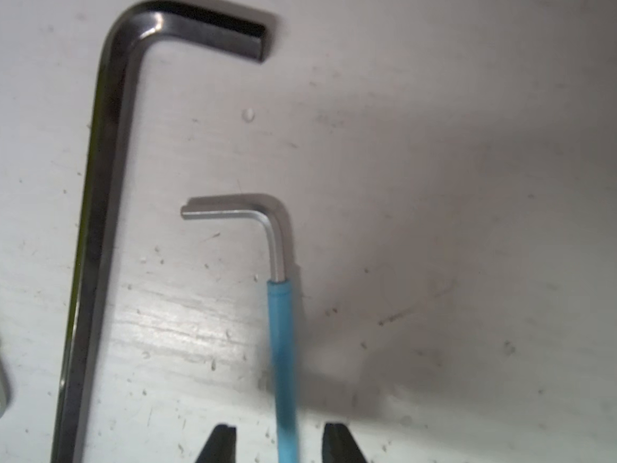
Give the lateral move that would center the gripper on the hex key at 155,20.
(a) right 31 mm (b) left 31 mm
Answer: (b)
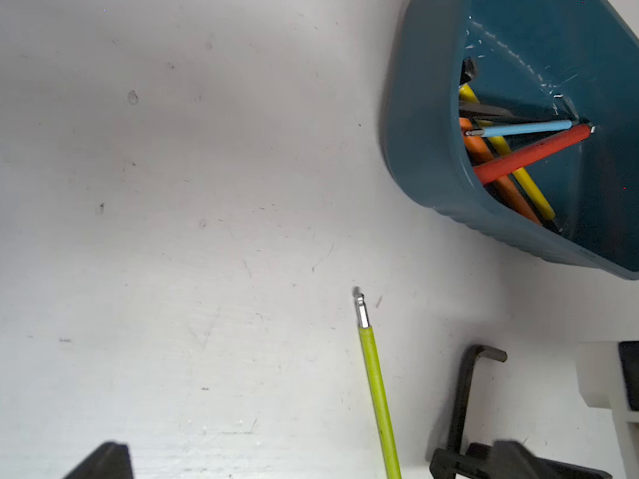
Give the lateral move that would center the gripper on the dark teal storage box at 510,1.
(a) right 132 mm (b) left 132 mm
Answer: (a)
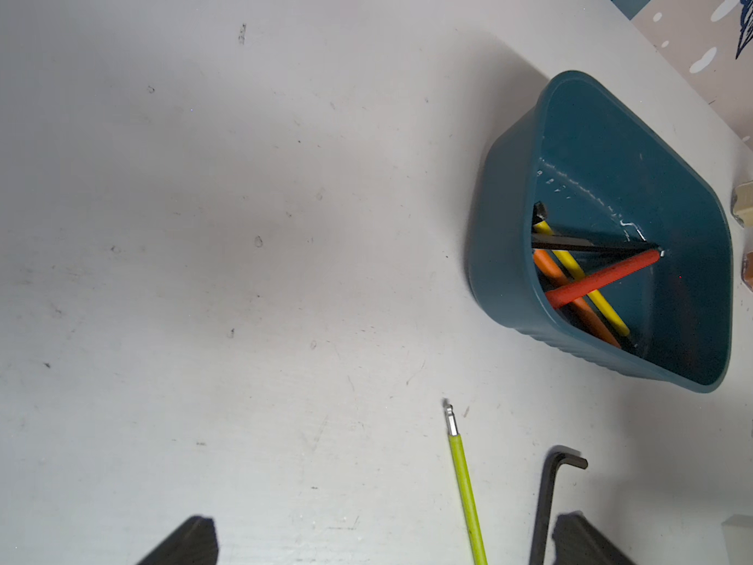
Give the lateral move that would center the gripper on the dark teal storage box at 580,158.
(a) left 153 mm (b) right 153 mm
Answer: (b)
